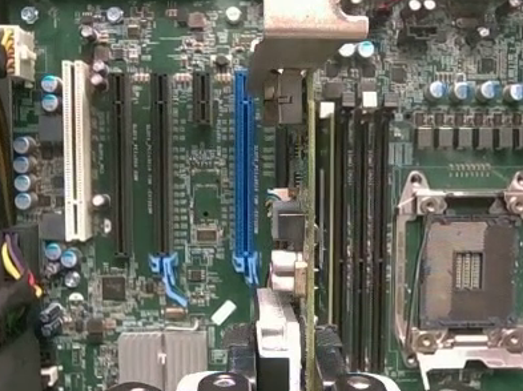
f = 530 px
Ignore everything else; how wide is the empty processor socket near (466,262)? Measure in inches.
2.0 inches

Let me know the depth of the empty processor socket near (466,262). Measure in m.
0.270 meters

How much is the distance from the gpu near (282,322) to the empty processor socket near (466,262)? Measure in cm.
16.5 centimeters

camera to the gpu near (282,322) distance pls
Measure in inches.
5.6 inches

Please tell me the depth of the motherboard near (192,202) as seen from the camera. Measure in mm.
264 millimeters

